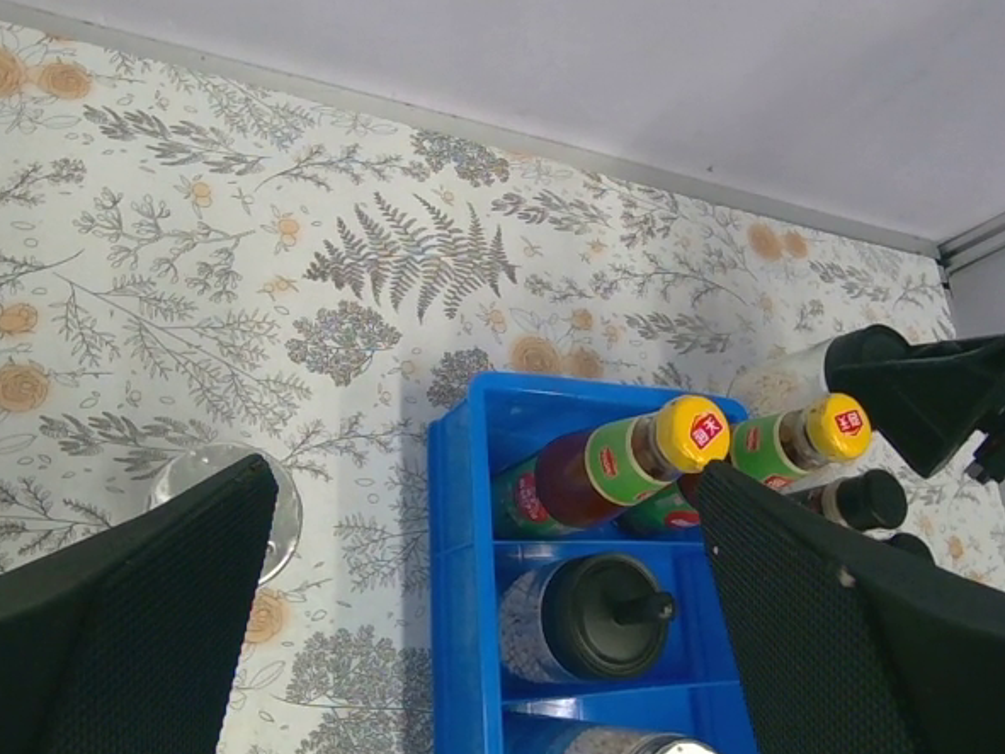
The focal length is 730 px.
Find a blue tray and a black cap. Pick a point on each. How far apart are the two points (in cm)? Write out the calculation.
Blue tray: at (522, 409), depth ≈ 44.1 cm
Black cap: at (607, 610), depth ≈ 35.4 cm
Gap in the image plane ≈ 10.1 cm
Depth gap = 44.1 - 35.4 = 8.7 cm
Straight-line distance = √(gap in the image plane² + depth gap²) = √(10.1² + 8.7²) = 13.3 cm
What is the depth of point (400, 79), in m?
0.55
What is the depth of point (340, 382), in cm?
46.2
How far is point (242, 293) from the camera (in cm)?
45.4
